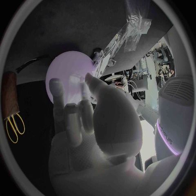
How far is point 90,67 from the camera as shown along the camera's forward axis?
0.435ft

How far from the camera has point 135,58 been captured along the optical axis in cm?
28.3

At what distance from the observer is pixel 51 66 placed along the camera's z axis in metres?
0.114

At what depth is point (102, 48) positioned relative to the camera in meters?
0.177

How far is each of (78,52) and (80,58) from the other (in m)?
0.018

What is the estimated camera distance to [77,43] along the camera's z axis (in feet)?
0.415

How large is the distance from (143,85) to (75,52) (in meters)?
1.516

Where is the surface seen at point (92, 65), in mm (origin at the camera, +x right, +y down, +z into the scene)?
(-10, -69, 138)

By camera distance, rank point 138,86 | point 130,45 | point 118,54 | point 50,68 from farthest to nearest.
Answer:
point 138,86 > point 118,54 > point 130,45 > point 50,68

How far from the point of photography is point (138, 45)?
0.164 m

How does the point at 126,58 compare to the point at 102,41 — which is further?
the point at 126,58

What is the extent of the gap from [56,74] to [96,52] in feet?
0.487

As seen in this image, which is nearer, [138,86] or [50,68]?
[50,68]

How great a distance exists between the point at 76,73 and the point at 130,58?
1.200ft

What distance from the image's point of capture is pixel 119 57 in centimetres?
27.7

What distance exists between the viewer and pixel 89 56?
0.693 ft

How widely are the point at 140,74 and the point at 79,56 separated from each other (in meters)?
1.534

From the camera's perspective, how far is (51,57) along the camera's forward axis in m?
0.127

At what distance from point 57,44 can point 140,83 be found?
1546 mm

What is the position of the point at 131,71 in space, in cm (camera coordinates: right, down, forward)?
(48.7, -30.0, 65.3)

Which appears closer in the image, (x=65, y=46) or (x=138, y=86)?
(x=65, y=46)

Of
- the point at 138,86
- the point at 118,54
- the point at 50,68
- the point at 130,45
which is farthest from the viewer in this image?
the point at 138,86

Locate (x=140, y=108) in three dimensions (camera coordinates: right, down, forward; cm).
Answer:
(41.9, 8.5, 42.8)
